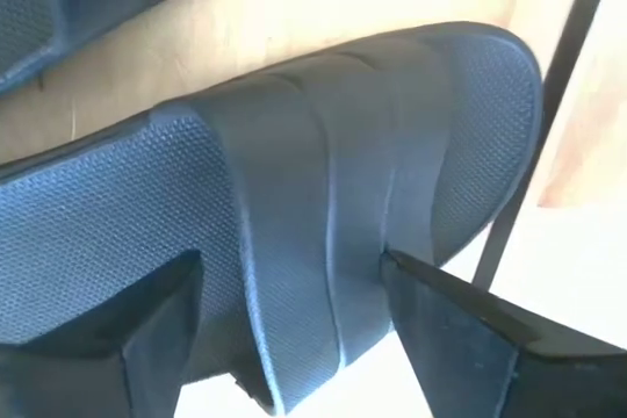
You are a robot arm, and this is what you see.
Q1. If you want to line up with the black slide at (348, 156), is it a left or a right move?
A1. Right.

